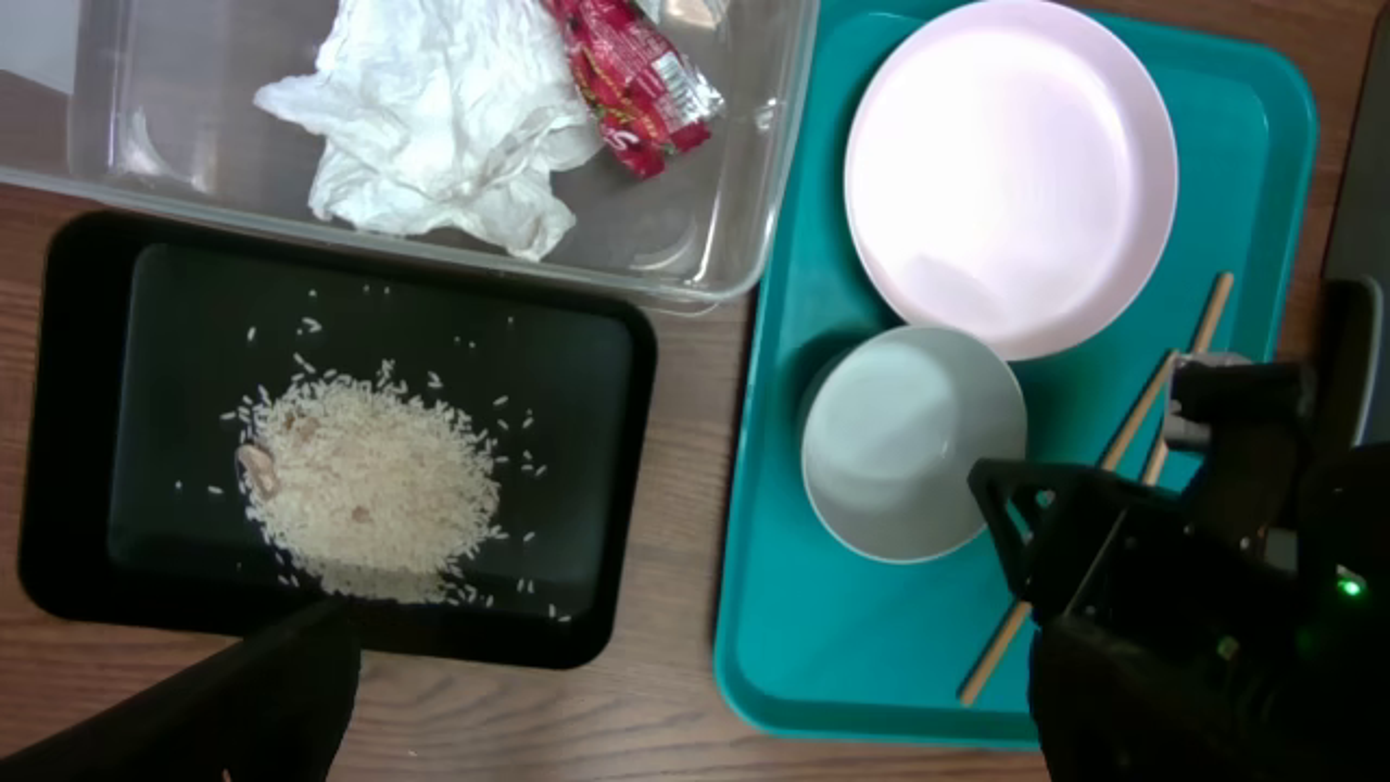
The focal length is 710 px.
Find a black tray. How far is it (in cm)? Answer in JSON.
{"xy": [146, 552], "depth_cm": 36.0}
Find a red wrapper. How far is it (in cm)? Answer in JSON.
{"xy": [654, 98], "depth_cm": 34.0}
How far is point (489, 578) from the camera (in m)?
0.380
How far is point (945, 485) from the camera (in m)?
0.389
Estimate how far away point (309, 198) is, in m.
0.333
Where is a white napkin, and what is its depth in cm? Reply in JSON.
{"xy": [441, 101], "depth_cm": 33.0}
